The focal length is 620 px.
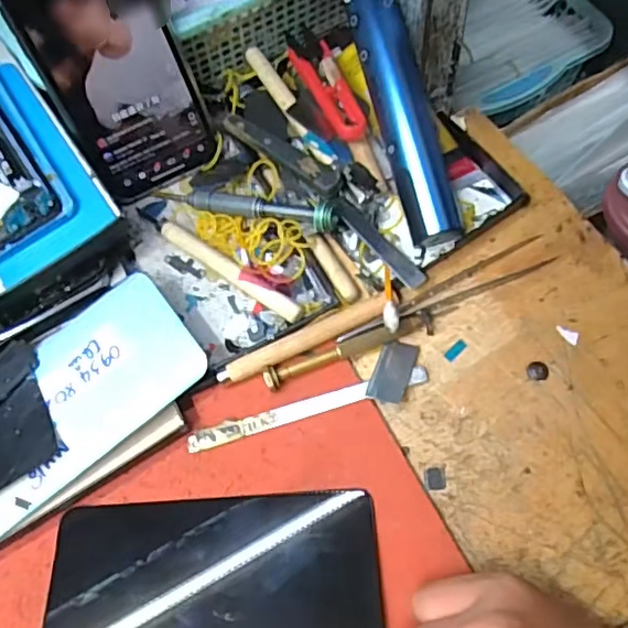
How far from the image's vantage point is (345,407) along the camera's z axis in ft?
1.076

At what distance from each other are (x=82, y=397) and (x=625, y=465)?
0.278 m

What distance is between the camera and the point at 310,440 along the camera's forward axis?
323mm

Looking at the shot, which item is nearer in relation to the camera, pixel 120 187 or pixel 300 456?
pixel 300 456

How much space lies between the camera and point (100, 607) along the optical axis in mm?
633

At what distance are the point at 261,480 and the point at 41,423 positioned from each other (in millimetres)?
119

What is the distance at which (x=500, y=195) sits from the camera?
37.1 cm

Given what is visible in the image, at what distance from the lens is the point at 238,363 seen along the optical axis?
0.334 m

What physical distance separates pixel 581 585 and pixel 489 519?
0.158 ft

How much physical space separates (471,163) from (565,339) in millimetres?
119

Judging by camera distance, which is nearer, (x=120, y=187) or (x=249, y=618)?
(x=120, y=187)

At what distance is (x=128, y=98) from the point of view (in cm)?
35.4

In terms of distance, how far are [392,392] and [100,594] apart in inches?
18.71

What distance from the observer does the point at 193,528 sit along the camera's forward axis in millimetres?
667

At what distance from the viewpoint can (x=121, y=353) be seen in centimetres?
33.1

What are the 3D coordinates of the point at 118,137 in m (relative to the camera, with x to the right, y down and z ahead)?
(-0.115, -0.104, 0.364)

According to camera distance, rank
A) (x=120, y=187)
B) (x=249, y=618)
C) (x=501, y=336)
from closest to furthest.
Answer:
(x=501, y=336) < (x=120, y=187) < (x=249, y=618)

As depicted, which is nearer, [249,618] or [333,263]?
[333,263]

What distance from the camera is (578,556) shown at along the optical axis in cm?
29.2

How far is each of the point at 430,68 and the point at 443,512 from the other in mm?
255

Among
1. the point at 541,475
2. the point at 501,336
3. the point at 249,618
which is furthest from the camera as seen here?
the point at 249,618

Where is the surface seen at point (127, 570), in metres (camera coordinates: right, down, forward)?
(-0.195, 0.267, 0.647)

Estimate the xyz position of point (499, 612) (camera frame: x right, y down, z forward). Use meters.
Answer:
(0.071, 0.114, 0.238)
